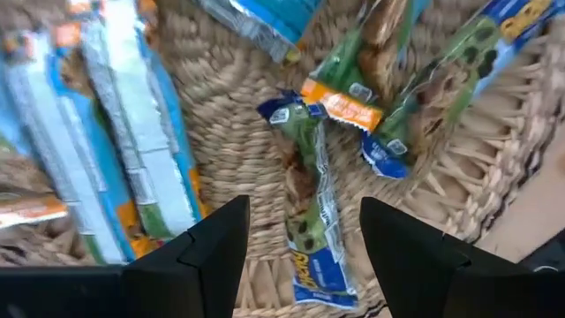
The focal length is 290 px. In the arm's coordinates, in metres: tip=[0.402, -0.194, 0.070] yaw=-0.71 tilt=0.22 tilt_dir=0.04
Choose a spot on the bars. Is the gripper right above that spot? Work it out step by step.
Bars: pixel (309, 203)
Where the gripper would land: (291, 182)
Offset right in the picture ≈ 0.010 m
Offset up in the picture ≈ -0.011 m
Picture right, in the arm's axes = (cos(yaw), sin(yaw)) = (cos(-0.71), sin(-0.71)) = (0.758, -0.652)
Picture up, in the arm's axes = (-sin(yaw), cos(yaw)) = (0.652, 0.758)
Move = offset right * picture right + offset up * picture up = 0.010 * (0.758, -0.652) + (-0.011) * (0.652, 0.758) = (0.000, -0.015) m
New position = tip + move = (0.402, -0.194) + (0.000, -0.015) = (0.402, -0.209) m
Distance to move = sqrt(0.000^2 + (-0.015)^2) = 0.015 m
Lined up (within 0.02 m)? 0.015 < 0.02, so yes
